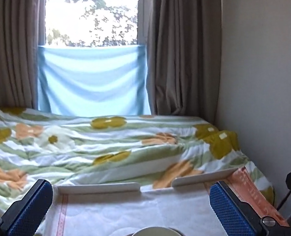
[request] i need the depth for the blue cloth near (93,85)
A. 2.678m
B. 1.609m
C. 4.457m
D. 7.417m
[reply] B
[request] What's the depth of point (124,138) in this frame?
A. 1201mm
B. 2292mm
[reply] A
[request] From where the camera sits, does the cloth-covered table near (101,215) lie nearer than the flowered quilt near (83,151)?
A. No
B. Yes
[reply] B
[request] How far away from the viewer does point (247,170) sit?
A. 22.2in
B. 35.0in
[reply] B
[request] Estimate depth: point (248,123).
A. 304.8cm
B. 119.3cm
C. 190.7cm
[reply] B
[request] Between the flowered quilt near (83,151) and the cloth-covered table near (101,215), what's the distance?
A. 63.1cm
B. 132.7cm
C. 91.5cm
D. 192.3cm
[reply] A
